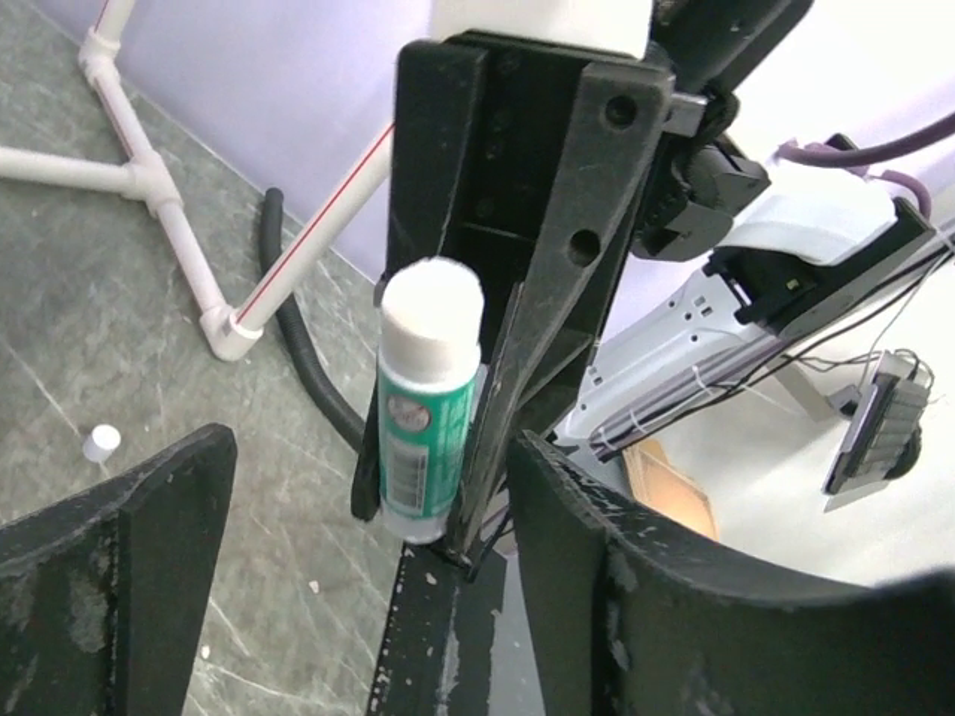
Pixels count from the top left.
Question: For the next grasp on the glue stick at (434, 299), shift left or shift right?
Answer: right

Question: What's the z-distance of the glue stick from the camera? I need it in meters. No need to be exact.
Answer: 0.11

